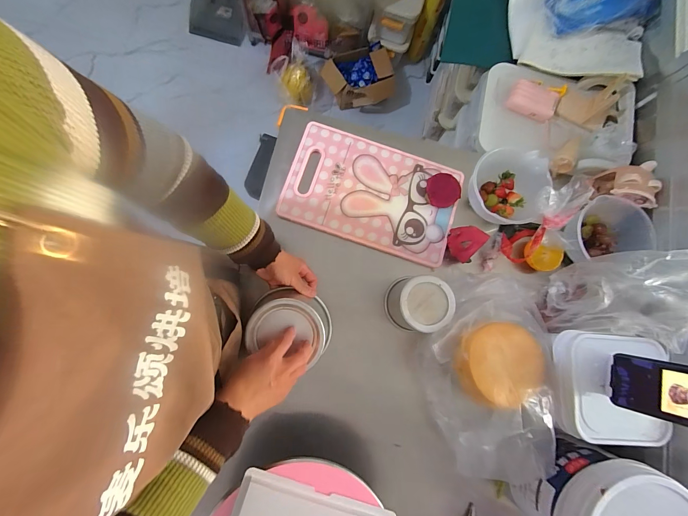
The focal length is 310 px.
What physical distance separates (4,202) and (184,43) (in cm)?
171.5

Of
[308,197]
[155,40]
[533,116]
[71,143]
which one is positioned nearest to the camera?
[71,143]

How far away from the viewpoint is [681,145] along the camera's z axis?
628 millimetres

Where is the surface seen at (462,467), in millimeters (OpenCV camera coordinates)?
(202, 356, 525)

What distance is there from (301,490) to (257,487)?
2.54 inches

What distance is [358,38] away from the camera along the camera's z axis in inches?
55.46

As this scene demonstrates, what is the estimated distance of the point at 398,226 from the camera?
2.108ft

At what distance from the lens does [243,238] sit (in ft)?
1.595

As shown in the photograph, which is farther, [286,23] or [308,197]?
[286,23]

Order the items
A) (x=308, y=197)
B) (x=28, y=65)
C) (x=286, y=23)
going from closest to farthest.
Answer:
(x=28, y=65)
(x=308, y=197)
(x=286, y=23)

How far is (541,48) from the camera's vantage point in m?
0.739

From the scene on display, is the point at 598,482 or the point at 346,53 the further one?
the point at 346,53

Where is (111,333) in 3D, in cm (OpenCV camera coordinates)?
(-18.2, 5.9, 24.3)

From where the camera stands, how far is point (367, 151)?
66.3cm

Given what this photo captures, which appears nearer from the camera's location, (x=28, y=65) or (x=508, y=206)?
(x=28, y=65)

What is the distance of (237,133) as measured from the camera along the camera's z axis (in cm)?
134.8

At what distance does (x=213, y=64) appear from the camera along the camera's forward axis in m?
1.450

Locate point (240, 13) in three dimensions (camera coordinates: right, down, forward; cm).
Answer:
(-48.1, -113.3, 142.0)

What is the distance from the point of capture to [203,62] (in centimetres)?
144.9

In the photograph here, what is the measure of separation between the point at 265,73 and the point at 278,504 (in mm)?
1564

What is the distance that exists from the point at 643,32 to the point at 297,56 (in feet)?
3.641

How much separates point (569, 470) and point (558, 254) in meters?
0.375

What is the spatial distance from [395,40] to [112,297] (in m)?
1.553
